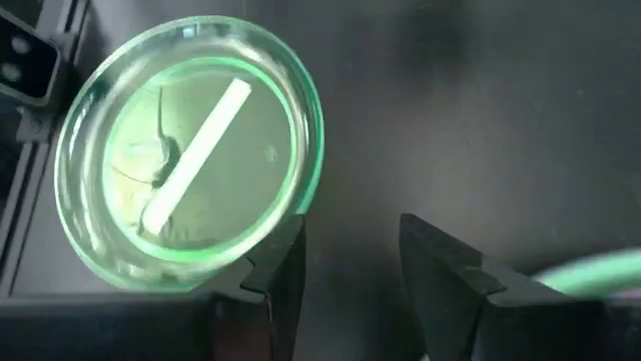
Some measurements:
<question>What's the straight distance from pixel (52, 212) over to pixel (68, 99)?
A) 75 mm
B) 16 mm
C) 34 mm</question>
<answer>A</answer>
<question>How far away from the viewer does pixel (334, 246) sit?
A) 164 mm
B) 88 mm
C) 304 mm
D) 48 mm</question>
<answer>A</answer>
<question>How much more depth does pixel (68, 99) have than pixel (342, 130)?
A) 36 mm
B) 17 mm
C) 75 mm
D) 156 mm</question>
<answer>A</answer>
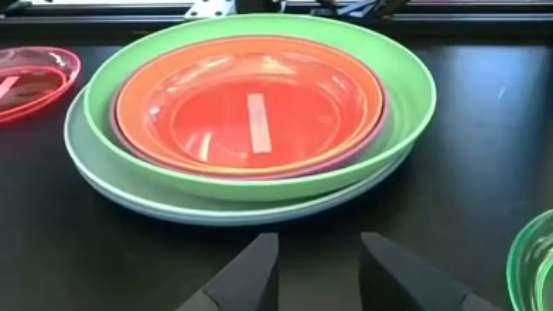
<question>What's the straight distance from pixel (246, 187) over to pixel (265, 125)?
A) 105 mm
B) 151 mm</question>
<answer>A</answer>
<question>How far away from the viewer does pixel (200, 119) sit?
A) 191 mm
B) 351 mm</question>
<answer>B</answer>
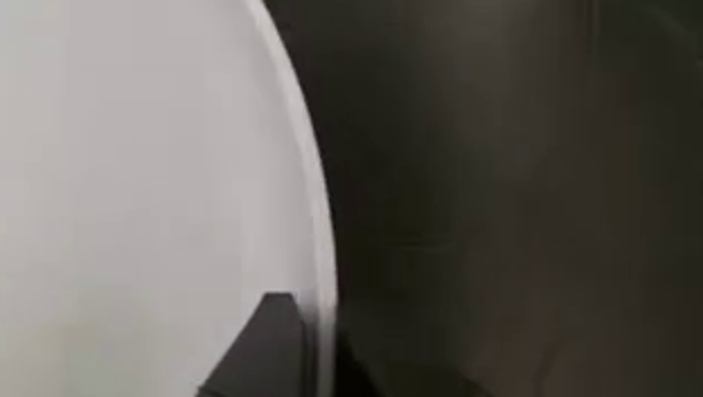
<question>What's the straight distance from pixel (413, 208) over to pixel (122, 296)?
A) 35 mm
B) 50 mm</question>
<answer>B</answer>
<question>How far away from the viewer does pixel (641, 68) sit?
A) 78 mm
B) 127 mm
C) 207 mm
D) 337 mm</question>
<answer>B</answer>
